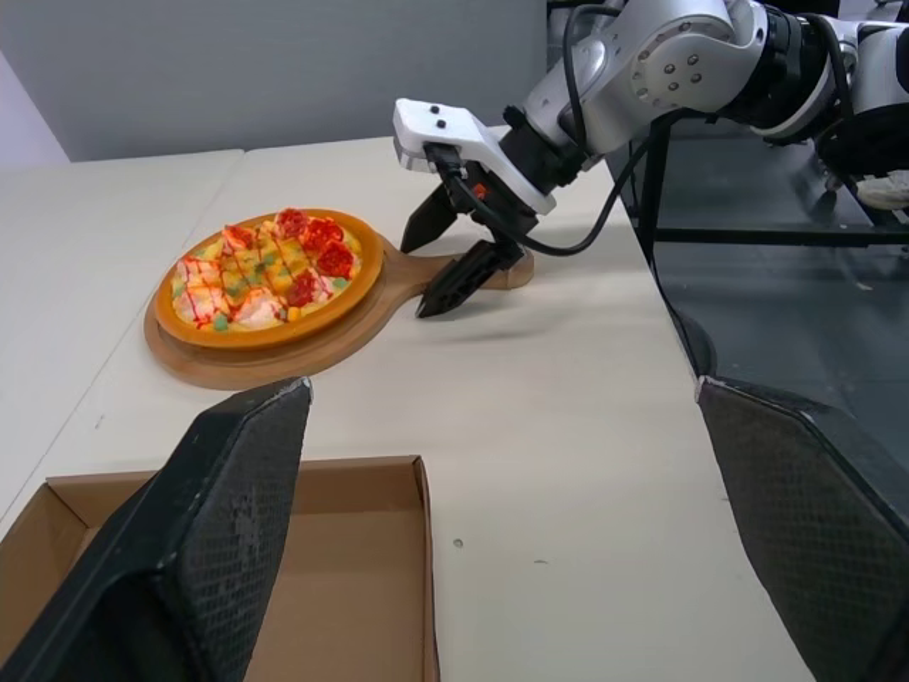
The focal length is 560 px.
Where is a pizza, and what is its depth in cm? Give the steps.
Pixel: (270, 273)
Endpoints: (172, 300), (360, 244)
Size in the image = sqrt((360 - 172)^2 + (300 - 244)^2) = 196 px
Physical size ≈ 14.3 cm
Depth = focal length * physical size / size in the image = 560 * 14.3 / 196 = 40.9 cm
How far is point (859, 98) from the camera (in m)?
0.300
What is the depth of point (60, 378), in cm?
39.0
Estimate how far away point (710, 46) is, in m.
0.287
